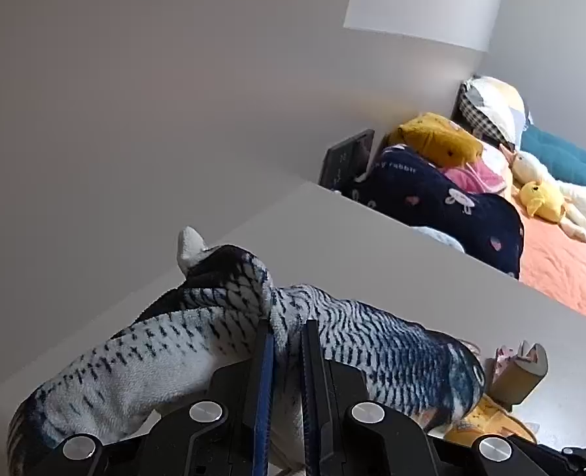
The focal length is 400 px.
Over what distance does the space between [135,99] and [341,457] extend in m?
0.239

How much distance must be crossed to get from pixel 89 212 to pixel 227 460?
22.2cm

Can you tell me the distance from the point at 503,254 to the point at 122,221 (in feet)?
1.689

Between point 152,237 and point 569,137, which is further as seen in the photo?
point 569,137

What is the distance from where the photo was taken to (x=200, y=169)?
1.102 ft

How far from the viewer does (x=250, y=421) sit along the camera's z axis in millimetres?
79

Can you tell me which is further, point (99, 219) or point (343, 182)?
point (343, 182)

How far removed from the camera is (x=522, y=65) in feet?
7.516

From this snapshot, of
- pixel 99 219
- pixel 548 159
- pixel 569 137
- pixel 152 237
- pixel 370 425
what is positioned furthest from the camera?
pixel 569 137

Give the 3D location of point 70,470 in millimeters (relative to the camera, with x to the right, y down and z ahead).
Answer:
(-43, 45, 60)

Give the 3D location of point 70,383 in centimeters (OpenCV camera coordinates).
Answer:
(-7.0, 4.5, 10.7)

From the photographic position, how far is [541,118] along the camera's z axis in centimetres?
236.9

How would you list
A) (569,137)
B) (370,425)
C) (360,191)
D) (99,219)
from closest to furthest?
1. (370,425)
2. (99,219)
3. (360,191)
4. (569,137)

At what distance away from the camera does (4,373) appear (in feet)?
0.724

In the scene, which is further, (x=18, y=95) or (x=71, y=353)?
(x=71, y=353)

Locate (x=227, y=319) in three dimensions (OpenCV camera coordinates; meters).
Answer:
(-0.021, 0.026, 0.128)

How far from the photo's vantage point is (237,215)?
1.389 feet

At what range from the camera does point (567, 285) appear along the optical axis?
99.1cm

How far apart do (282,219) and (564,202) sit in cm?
133.2

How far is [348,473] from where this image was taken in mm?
69

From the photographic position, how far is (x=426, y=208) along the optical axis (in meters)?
0.582

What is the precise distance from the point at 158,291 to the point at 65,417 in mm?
237
